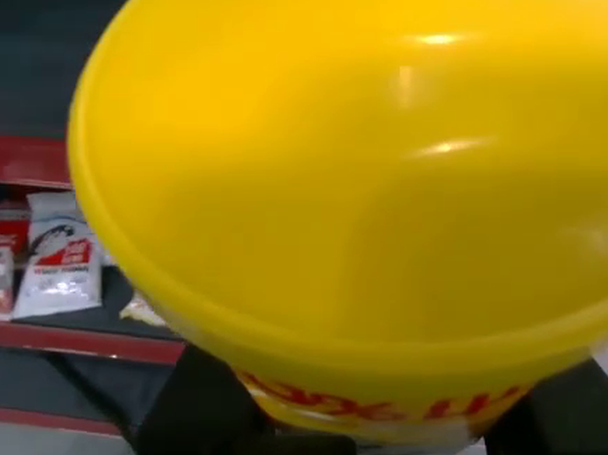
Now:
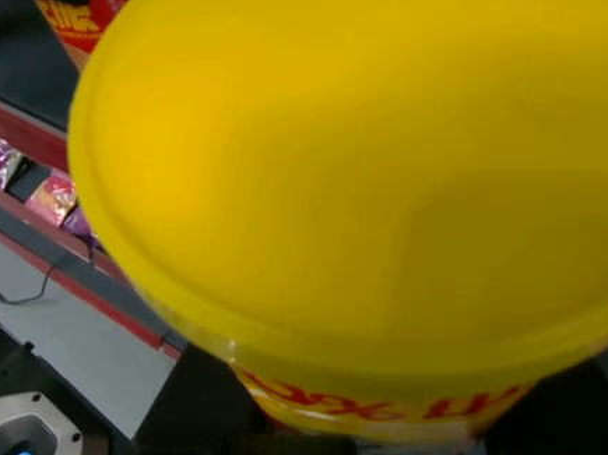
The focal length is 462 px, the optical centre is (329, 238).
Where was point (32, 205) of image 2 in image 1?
out of view
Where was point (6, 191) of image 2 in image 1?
out of view
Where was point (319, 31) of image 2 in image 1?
out of view
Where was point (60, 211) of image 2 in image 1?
out of view
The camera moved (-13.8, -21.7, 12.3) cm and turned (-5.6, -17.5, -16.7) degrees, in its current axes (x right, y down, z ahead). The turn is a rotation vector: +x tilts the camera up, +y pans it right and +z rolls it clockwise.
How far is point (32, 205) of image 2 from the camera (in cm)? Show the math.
Same point in image 1: out of view, so can't triangulate
Estimated depth ≈ 94.7 cm
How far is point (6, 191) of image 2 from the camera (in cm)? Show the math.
Same point in image 1: out of view, so can't triangulate
Estimated depth ≈ 97.6 cm
